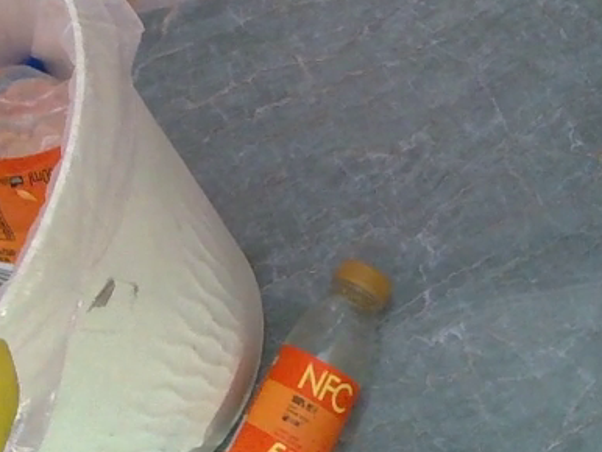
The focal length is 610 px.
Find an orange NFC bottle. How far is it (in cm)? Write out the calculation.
Position in the image: (306, 387)
Endpoints: (273, 363), (353, 406)
Size in the image = sqrt((353 - 273)^2 + (406 - 363)^2) = 91 px
True size ≈ 5.6 cm
Depth = focal length * true size / size in the image = 610 * 5.6 / 91 = 37.5 cm
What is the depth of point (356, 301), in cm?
41.5
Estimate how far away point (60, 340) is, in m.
0.189
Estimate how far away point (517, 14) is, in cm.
54.3
